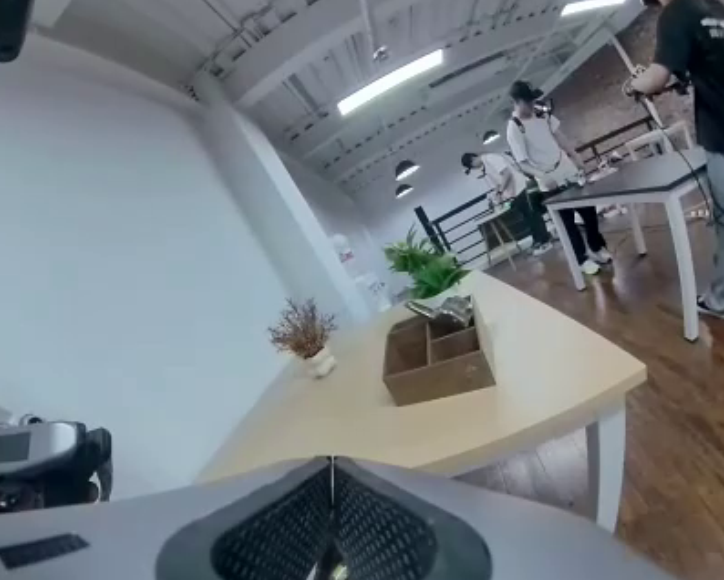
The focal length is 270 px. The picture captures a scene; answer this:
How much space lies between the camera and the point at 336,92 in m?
3.060

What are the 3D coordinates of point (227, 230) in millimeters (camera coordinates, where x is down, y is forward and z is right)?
(-348, 1440, -753)

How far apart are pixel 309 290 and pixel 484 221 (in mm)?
2533

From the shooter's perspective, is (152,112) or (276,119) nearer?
(152,112)

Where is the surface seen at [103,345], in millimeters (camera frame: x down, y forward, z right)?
(133, 547, -692)

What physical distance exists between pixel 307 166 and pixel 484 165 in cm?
267.3

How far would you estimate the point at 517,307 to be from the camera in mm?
639

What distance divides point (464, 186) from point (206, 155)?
15.485ft

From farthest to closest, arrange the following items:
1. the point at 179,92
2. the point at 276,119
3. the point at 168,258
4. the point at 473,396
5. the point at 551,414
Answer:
the point at 276,119
the point at 179,92
the point at 168,258
the point at 473,396
the point at 551,414

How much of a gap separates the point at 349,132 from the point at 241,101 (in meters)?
2.669

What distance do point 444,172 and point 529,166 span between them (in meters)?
3.299

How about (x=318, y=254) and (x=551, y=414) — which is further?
(x=318, y=254)

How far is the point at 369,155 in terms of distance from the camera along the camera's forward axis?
4.891m

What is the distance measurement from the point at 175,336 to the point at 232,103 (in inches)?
77.11

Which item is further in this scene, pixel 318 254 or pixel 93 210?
pixel 318 254

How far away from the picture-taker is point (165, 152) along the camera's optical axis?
47.25 inches

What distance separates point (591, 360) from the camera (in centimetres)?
34.4

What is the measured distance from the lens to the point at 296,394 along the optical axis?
853 millimetres

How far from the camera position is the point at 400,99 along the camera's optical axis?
3.871m

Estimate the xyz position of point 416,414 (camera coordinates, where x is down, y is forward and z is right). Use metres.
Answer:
(0.218, 0.452, 0.099)

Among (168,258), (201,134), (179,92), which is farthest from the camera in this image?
(201,134)

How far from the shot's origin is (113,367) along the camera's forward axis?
0.549 m

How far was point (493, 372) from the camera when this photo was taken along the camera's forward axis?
41.9 centimetres
